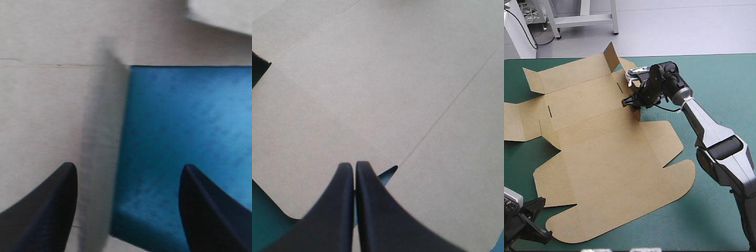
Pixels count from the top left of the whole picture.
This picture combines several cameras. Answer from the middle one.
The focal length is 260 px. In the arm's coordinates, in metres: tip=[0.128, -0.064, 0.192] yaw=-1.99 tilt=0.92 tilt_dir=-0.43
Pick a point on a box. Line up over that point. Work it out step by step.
Box: pixel (396, 78)
Where the gripper would land: (352, 227)
Offset right in the picture ≈ 0.061 m
Offset up in the picture ≈ 0.179 m
Picture right, in the arm's axes = (cos(yaw), sin(yaw)) = (cos(-1.99), sin(-1.99)) = (-0.407, -0.913)
Picture up, in the arm's axes = (-sin(yaw), cos(yaw)) = (0.913, -0.407)
Move = offset right × picture right + offset up × picture up = 0.061 × (-0.407, -0.913) + 0.179 × (0.913, -0.407) = (0.139, -0.129) m
New position = tip + move = (0.128, -0.064) + (0.139, -0.129) = (0.267, -0.193) m
Distance to move = √(0.139² + (-0.129)²) = 0.190 m
Lined up already (within 0.02 m)? 0.190 ≥ 0.02, so no
